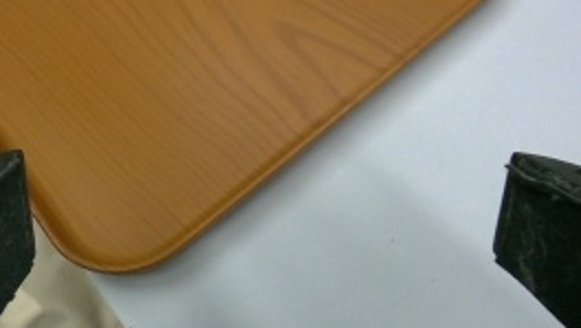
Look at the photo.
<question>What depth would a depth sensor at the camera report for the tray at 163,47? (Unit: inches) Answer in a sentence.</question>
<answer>Along the camera's viewing axis, the tray at 163,47 is 9.0 inches out.</answer>
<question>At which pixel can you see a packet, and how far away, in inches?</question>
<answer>This image doesn't seem to have a packet in it.</answer>
